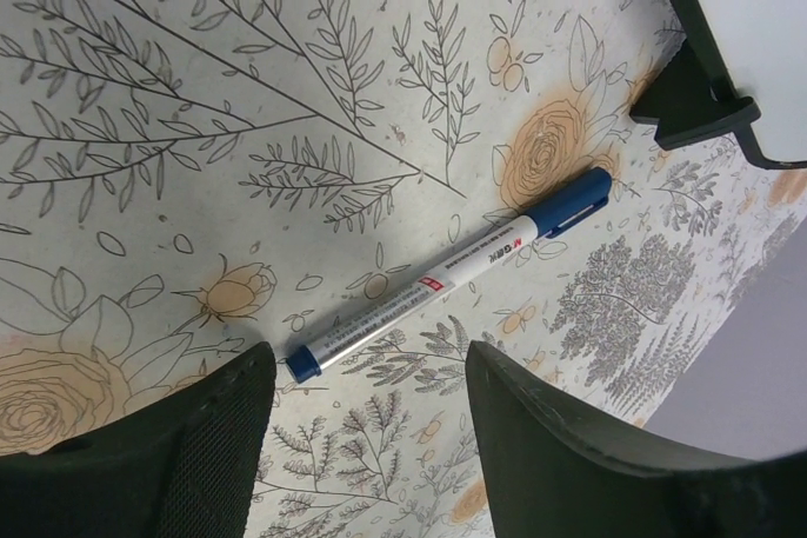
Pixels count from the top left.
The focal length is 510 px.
Operator: I need the approach-axis distance from the fingertips to the marker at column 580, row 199. In cm, please. A rough figure will do.
Robot: 7 centimetres
Operator: Is the whiteboard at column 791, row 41 leftwards compared to the claw?
Robot: no
Operator: how far is the marker off the gripper centerline, left or right, in cm? A rough figure will do.
Robot: right by 8 centimetres
